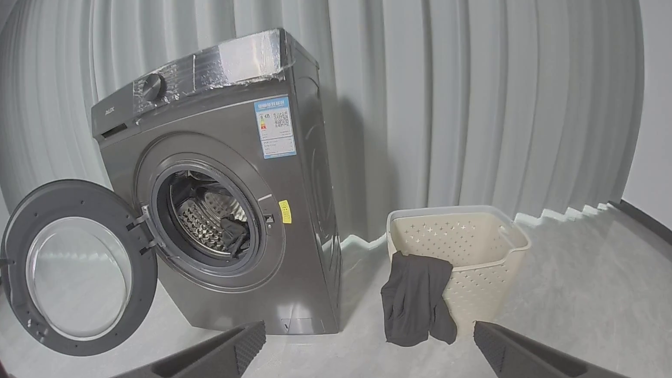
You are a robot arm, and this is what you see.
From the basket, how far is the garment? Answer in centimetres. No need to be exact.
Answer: 39 cm
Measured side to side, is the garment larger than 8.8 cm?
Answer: yes
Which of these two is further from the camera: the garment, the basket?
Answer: the basket
